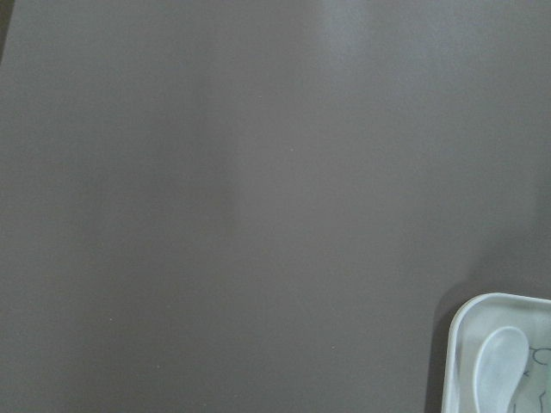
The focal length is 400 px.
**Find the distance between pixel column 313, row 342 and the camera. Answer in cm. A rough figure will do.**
Depth: 28 cm.

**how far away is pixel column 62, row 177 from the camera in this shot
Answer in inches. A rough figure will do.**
11 in from the camera.

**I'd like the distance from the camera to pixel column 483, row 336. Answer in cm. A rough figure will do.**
I'd say 28 cm.

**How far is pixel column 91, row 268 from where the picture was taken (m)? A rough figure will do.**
The depth is 0.28 m.

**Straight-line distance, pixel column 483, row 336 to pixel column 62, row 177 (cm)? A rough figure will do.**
Estimated: 31 cm.

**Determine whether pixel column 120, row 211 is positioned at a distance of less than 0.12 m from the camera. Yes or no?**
No

